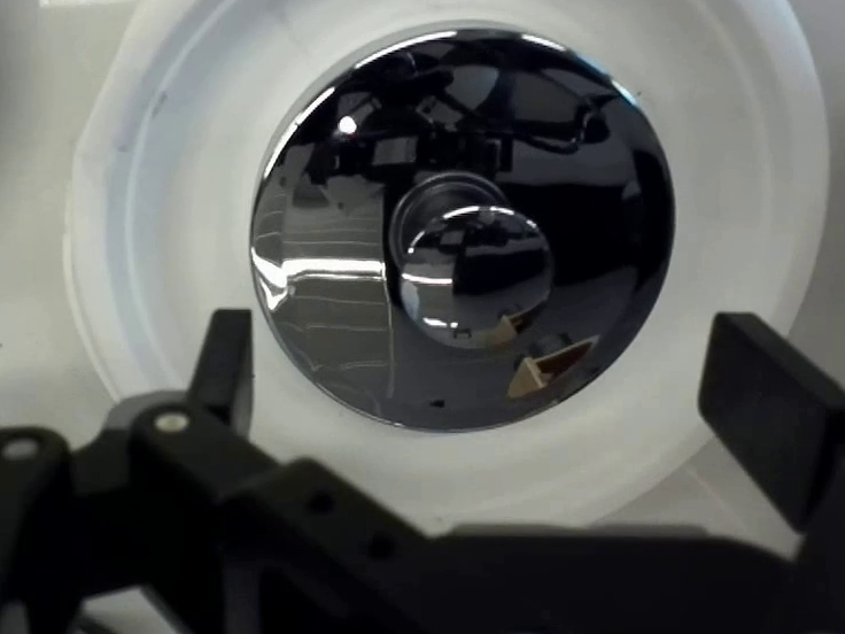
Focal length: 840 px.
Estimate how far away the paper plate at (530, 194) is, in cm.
24.8
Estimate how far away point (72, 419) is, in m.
0.28
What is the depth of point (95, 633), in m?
0.32
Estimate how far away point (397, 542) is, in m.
0.09
